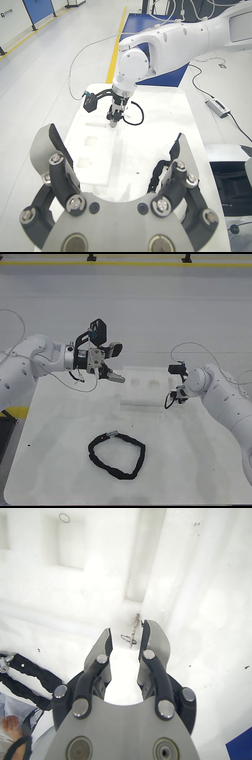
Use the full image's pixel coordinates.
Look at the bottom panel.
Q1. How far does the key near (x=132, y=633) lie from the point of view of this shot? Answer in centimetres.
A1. 18.5

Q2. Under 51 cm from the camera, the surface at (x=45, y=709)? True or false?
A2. True.

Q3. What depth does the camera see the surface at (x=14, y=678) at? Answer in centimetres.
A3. 33.5

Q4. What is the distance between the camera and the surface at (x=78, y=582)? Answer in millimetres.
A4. 156

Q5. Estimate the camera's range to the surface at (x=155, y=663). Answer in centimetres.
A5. 8.1

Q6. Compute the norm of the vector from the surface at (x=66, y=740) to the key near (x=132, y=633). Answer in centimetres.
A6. 14.9

